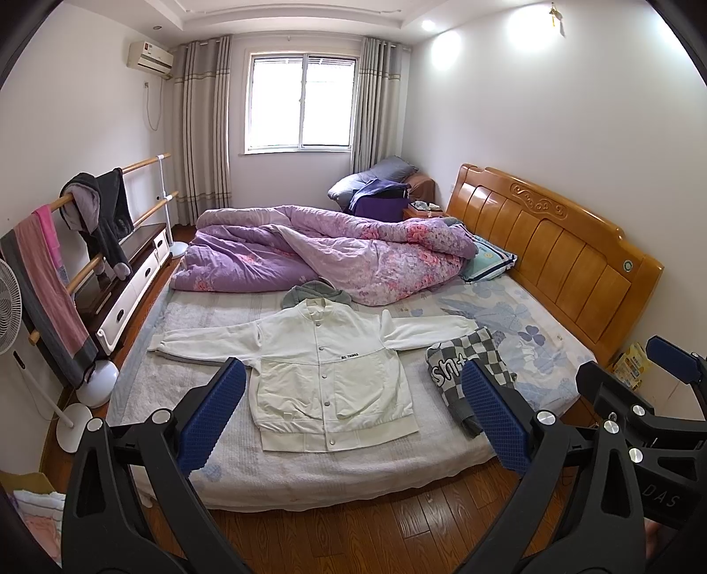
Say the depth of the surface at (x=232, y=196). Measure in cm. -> about 326.4 centimeters
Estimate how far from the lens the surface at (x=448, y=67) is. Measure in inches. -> about 80.5 inches
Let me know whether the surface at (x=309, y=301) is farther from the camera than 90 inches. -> no
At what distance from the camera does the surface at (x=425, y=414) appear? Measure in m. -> about 0.776 meters
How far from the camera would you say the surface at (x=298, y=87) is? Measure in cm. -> about 279.5 centimeters
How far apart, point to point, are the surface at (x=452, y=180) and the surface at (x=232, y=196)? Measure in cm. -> about 276.2 centimeters
